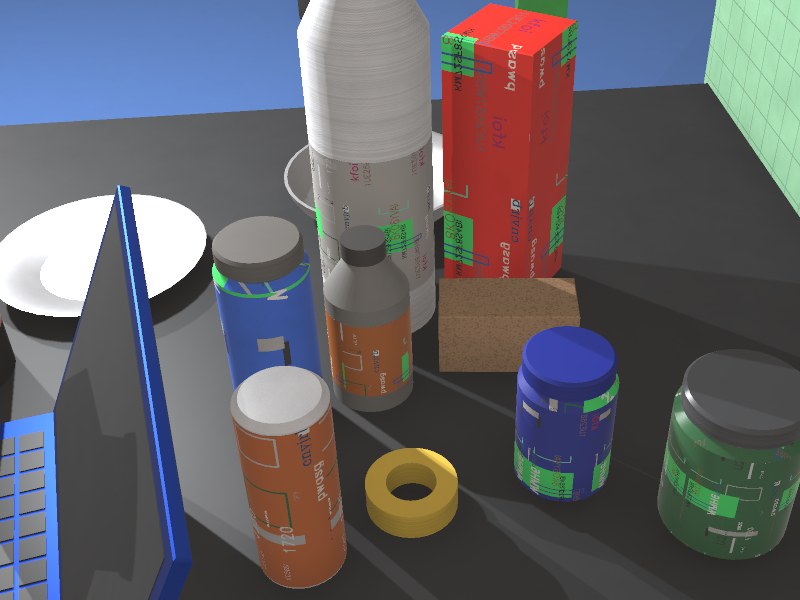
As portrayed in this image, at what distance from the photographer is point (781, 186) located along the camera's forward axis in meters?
0.93

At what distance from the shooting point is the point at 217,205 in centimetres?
94.5

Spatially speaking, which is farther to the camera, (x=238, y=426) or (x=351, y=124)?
(x=351, y=124)

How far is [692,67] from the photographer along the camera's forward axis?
2959 millimetres

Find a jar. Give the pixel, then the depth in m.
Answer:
[732, 454], 0.549 m

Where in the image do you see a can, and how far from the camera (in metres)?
[291,474], 0.535 metres

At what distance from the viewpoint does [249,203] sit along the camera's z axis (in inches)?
37.24

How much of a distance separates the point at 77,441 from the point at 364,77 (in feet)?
0.94

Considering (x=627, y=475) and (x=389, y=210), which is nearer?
(x=627, y=475)

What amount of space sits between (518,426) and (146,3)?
3.26 metres

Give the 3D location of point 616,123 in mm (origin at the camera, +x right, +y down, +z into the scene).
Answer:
(223, -182, 1043)

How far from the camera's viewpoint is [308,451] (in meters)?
0.53

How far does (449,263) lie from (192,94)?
229.4 centimetres

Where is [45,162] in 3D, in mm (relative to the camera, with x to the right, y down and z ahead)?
(-358, -139, 1024)

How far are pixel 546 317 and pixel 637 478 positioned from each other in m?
0.13

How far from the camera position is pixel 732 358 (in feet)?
1.92

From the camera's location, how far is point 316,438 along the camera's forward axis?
530mm

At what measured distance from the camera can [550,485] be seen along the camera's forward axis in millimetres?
629
